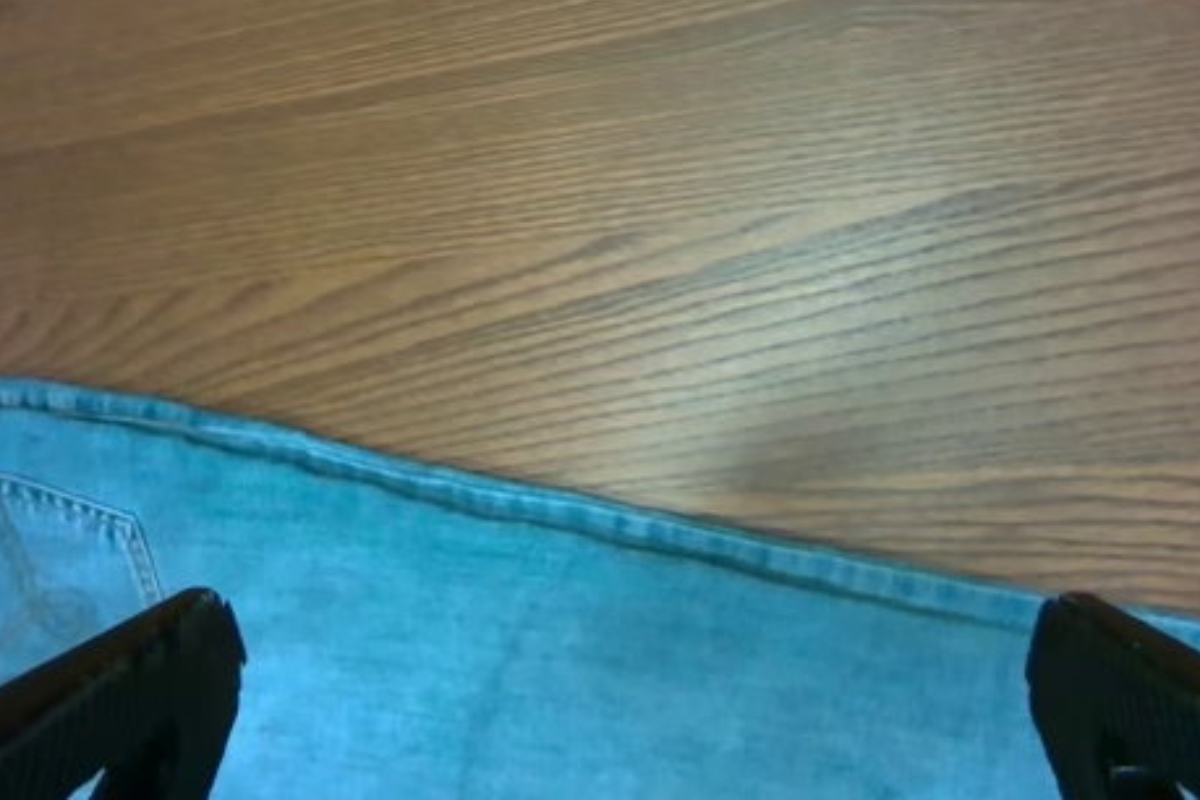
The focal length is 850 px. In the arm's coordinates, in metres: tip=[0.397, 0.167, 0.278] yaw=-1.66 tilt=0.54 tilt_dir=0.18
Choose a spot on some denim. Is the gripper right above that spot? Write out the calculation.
Denim: at (521, 641)
Where the gripper would land: (740, 462)
Gap right in the picture: about -0.099 m
Gap up in the picture: about -0.082 m
Picture right, in the arm's axes = (cos(yaw), sin(yaw)) = (cos(-1.66), sin(-1.66)) = (-0.089, -0.996)
Picture up, in the arm's axes = (-sin(yaw), cos(yaw)) = (0.996, -0.089)
Move = gap right * picture right + gap up * picture up = -0.099 * (-0.089, -0.996) + (-0.082) * (0.996, -0.089) = (-0.073, 0.106) m
New position = tip + move = (0.397, 0.167) + (-0.073, 0.106) = (0.324, 0.273) m
Length of the move = sqrt((-0.073)^2 + 0.106^2) = 0.129 m
Lined up (within 0.02 m)? 0.129 >= 0.02, so no
